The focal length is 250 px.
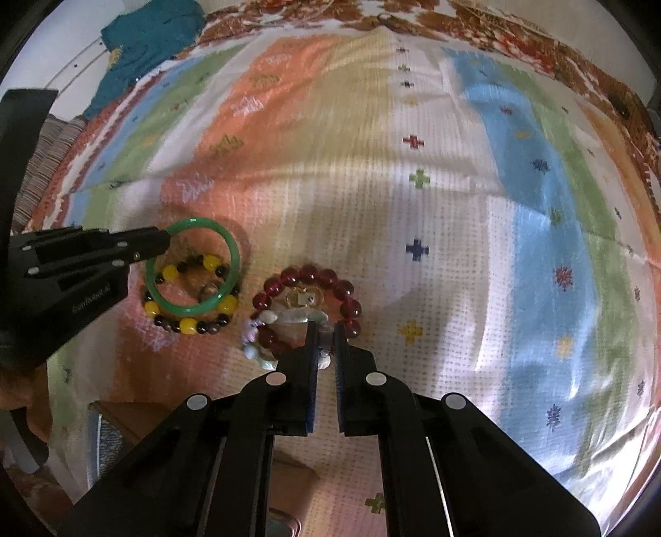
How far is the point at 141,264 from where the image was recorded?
0.18 meters

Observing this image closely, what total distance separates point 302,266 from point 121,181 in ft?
0.91

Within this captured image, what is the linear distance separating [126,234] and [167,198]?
0.296 feet

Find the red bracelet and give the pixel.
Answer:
[314,275]

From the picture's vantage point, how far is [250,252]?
0.602 feet

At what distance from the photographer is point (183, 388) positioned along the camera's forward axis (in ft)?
0.49

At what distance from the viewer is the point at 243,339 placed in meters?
0.16

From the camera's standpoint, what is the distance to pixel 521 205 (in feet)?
0.54

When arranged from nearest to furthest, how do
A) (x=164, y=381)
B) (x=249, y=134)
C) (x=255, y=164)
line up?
(x=164, y=381)
(x=255, y=164)
(x=249, y=134)

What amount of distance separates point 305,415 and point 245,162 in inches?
8.44

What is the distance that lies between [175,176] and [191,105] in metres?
0.17

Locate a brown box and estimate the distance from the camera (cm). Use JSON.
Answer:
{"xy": [289, 483], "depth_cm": 10.8}

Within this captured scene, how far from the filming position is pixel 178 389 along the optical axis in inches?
5.93

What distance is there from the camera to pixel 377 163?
18.4cm

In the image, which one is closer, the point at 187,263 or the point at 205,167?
the point at 187,263

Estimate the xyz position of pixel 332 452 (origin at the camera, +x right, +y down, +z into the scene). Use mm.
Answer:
(2, 114, 129)

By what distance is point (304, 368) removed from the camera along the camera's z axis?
0.273ft

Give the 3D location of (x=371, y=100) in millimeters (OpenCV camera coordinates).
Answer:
(44, -183, 227)
